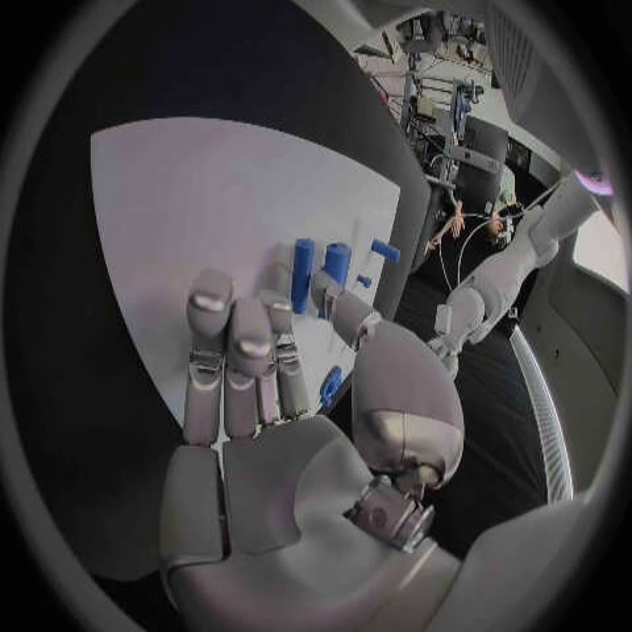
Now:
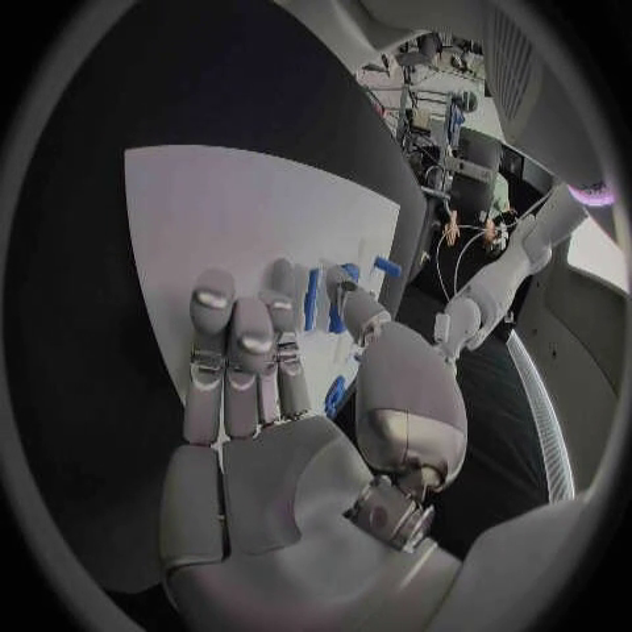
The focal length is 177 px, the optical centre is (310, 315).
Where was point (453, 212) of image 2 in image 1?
[458, 202]
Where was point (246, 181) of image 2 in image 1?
[221, 152]
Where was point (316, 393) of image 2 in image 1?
[313, 386]
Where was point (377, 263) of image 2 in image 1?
[375, 247]
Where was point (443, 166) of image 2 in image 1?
[448, 155]
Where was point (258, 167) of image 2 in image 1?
[234, 138]
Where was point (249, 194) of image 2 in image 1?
[224, 166]
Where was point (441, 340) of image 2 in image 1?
[443, 332]
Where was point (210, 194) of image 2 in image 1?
[179, 168]
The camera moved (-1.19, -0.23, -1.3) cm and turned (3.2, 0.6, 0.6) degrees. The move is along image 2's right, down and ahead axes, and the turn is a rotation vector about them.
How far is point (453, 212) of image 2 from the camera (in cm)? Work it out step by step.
Match in image 1: (458, 202)
Lens distortion: too large to triangulate
Estimated depth ≈ 95.6 cm
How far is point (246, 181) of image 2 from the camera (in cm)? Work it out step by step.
Match in image 1: (221, 152)
Lens distortion: too large to triangulate
Estimated depth ≈ 8.7 cm
